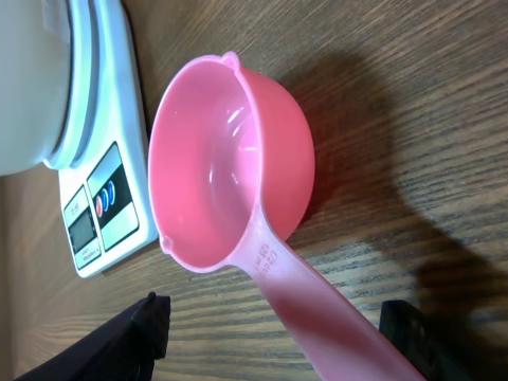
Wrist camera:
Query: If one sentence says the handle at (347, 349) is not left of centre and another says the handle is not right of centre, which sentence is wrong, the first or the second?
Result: The second.
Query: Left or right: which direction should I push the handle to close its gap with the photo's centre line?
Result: Left.
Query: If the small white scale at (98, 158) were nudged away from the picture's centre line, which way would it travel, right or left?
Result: Left.
